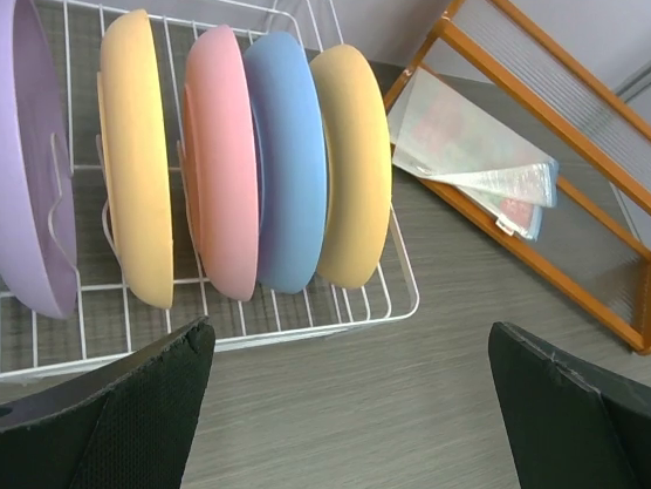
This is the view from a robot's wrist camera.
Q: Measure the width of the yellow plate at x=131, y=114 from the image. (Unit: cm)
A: It's about 3.1 cm across.
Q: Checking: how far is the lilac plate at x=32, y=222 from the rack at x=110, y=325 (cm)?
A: Looks like 17.1 cm.
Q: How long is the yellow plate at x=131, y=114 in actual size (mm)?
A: Around 155 mm long.
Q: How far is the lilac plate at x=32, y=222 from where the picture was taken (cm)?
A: Its depth is about 21.5 cm.
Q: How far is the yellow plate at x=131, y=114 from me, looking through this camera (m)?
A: Roughly 0.224 m.
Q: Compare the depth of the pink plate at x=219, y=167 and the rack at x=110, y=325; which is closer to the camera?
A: The pink plate is closer.
